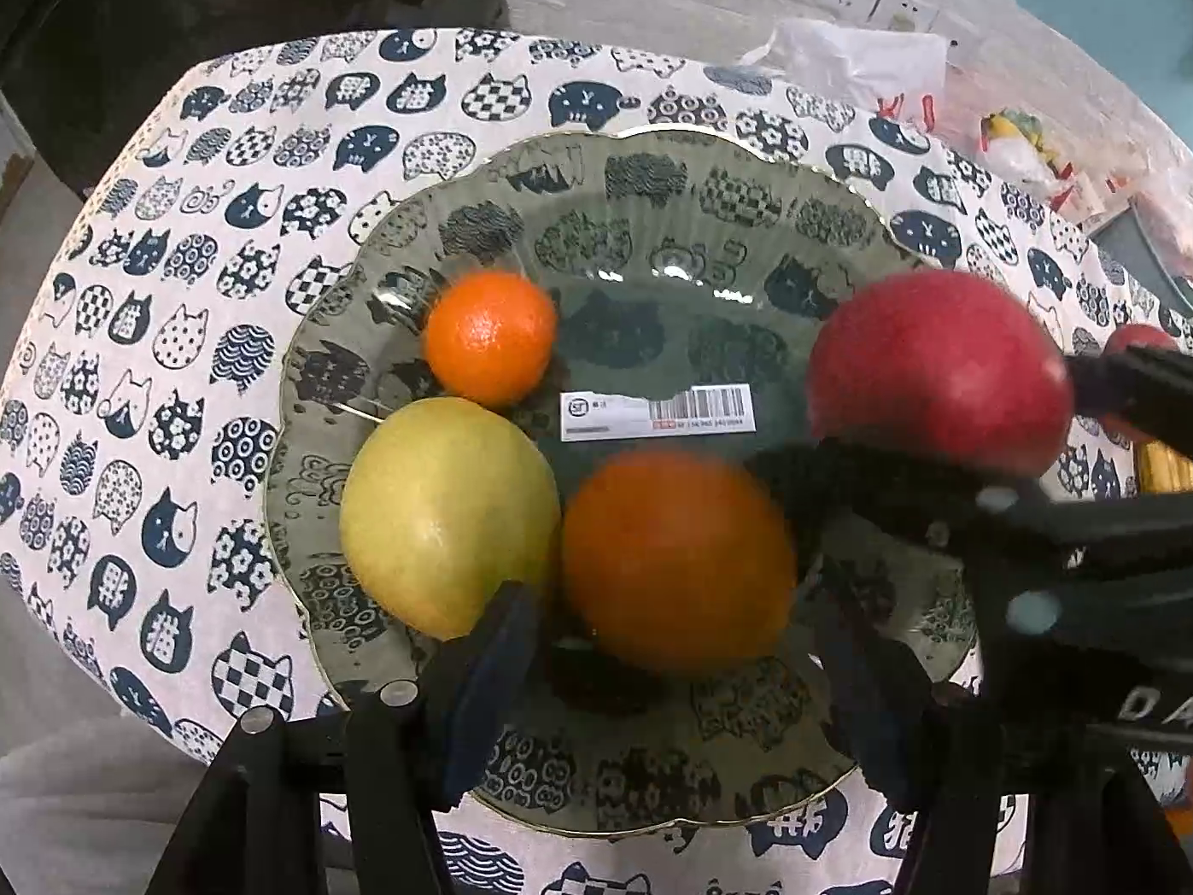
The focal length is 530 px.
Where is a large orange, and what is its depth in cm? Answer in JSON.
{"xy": [680, 557], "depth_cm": 12.1}
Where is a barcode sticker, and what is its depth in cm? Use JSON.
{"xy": [658, 412], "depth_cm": 20.2}
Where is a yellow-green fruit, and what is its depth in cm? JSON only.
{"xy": [449, 514], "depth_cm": 12.0}
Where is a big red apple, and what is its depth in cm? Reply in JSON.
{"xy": [940, 373], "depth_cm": 10.0}
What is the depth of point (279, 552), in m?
0.128
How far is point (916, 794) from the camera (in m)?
0.057
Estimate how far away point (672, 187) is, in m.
0.204
